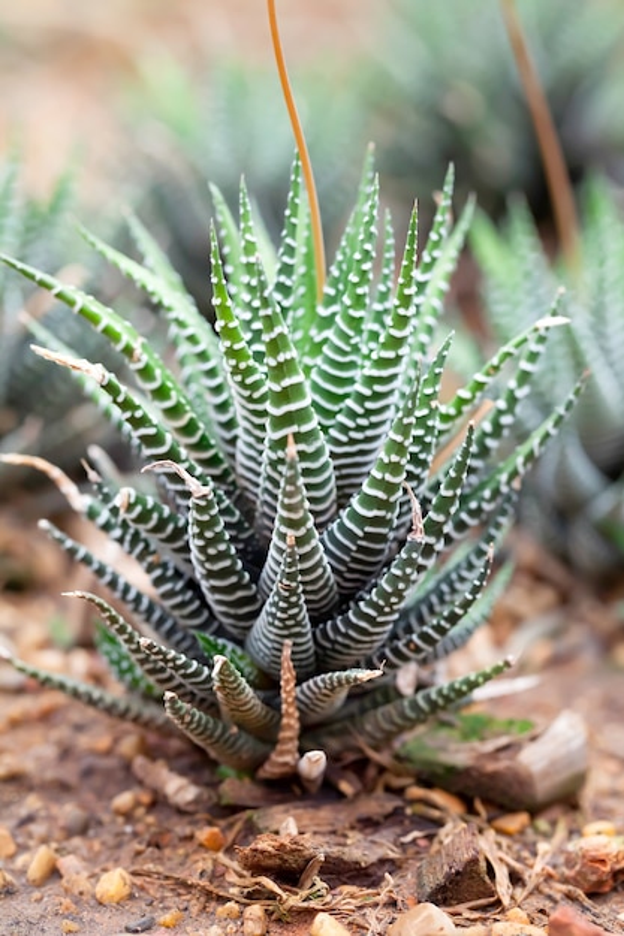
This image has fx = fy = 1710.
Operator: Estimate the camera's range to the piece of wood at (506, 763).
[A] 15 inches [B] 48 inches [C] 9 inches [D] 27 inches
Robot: A
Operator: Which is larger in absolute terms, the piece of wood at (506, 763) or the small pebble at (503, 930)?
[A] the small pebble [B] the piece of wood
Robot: B
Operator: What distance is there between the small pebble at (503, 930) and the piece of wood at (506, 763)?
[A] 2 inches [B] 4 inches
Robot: A
